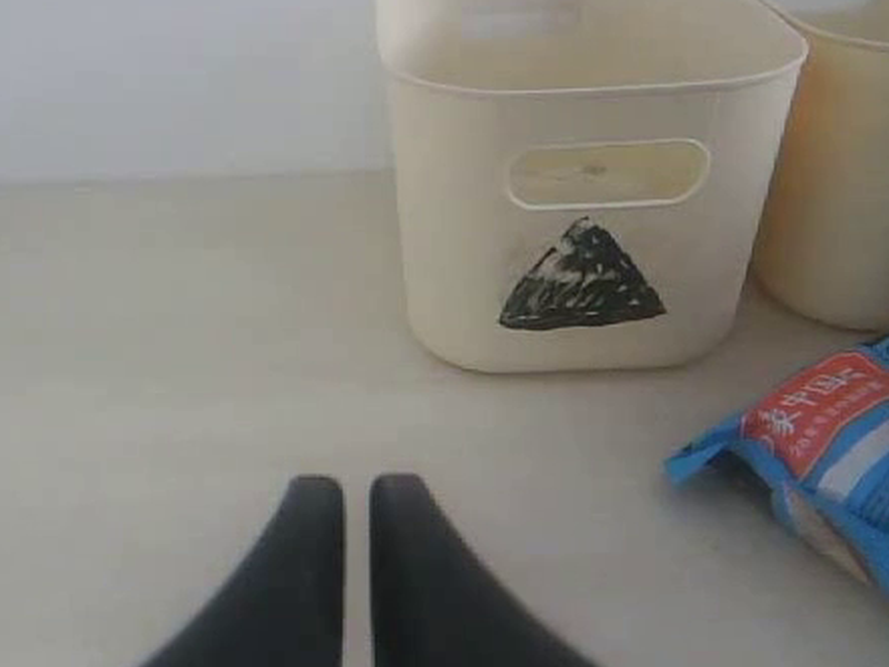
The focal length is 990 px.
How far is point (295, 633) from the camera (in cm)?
7.9
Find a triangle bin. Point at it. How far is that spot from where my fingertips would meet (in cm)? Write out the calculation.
Where the fingertips would meet: at (374, 579), depth ~ 12.0 cm
Triangle bin: at (448, 220), depth ~ 41.8 cm
Forward = object depth - fingertip depth = 41.8 - 12.0 = 29.8 cm
Right of the fingertips ~ 3.5 cm
Down from the fingertips ~ -7.2 cm
Straight-line distance = sqrt(forward**2 + right**2 + down**2) = sqrt(29.8**2 + 3.5**2 + (-7.2)**2) = 30.9 cm
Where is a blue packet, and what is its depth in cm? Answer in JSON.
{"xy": [869, 484], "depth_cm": 31.5}
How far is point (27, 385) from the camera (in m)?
0.472
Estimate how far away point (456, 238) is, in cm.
42.2
